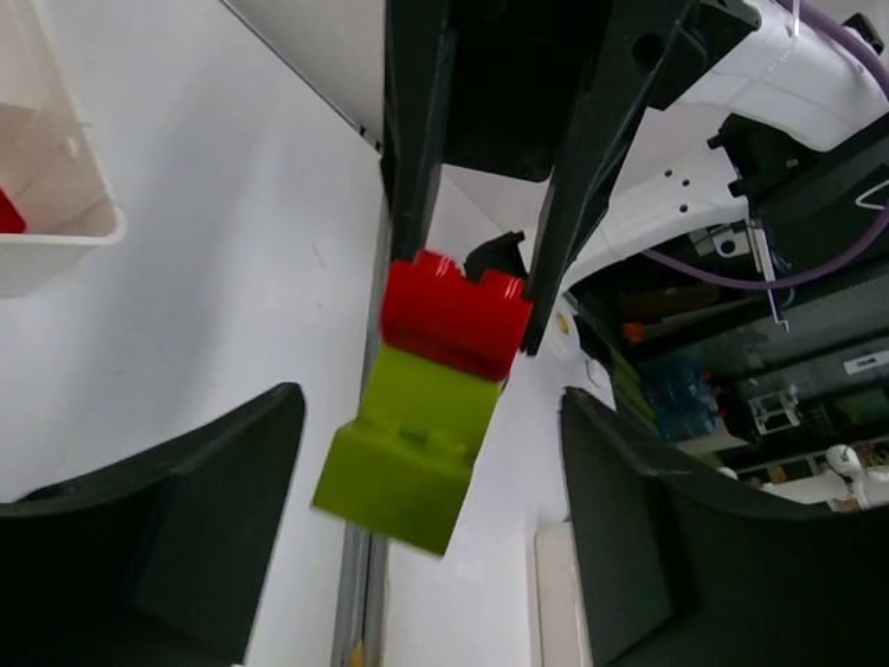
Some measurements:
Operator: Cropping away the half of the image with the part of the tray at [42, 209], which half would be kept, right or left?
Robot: Right.
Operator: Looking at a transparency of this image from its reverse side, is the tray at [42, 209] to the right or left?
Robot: Right.
